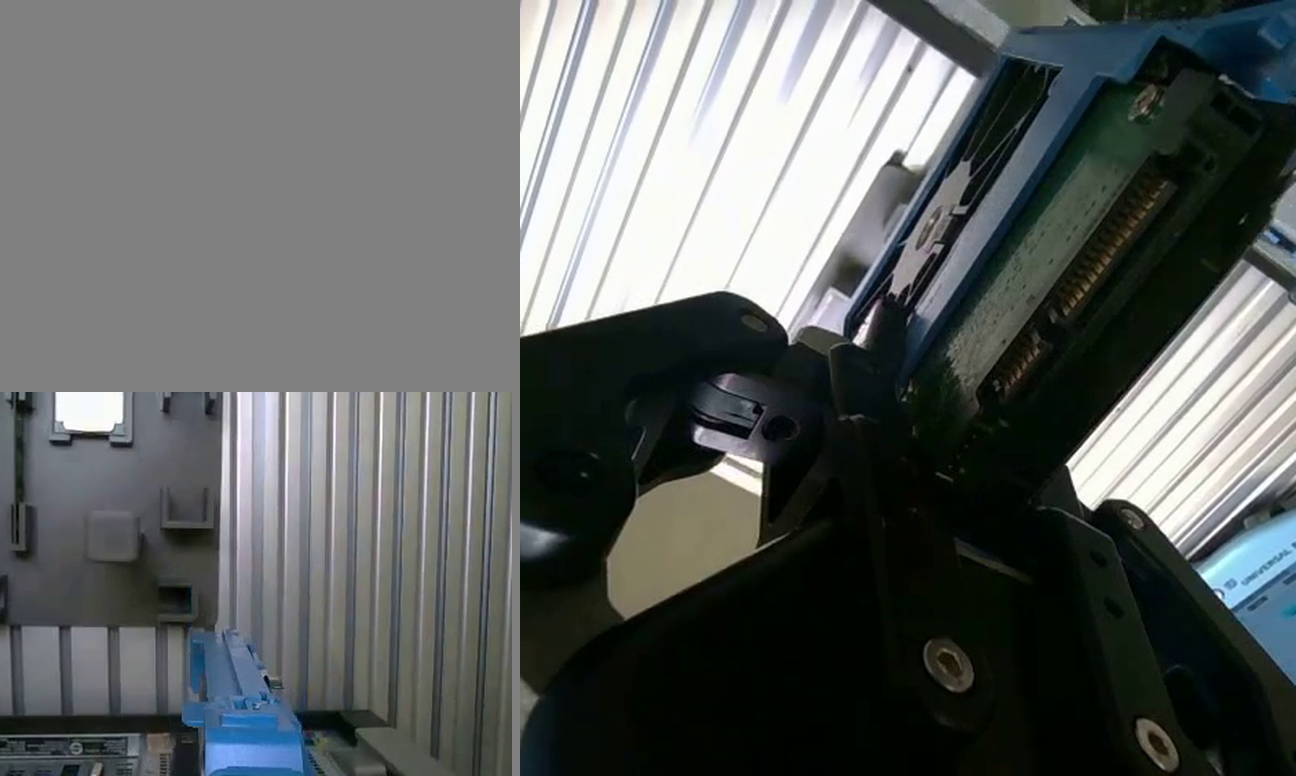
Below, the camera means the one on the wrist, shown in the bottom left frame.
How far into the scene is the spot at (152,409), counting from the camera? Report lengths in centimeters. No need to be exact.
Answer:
About 43 centimeters
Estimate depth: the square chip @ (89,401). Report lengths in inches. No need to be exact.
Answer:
About 16 inches
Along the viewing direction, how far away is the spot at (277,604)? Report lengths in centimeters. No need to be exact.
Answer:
About 46 centimeters
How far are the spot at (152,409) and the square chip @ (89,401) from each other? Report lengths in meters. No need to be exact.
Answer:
About 0.05 meters
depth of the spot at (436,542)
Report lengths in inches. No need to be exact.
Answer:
About 19 inches
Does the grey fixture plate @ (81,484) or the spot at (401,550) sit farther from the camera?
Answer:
The spot at (401,550)
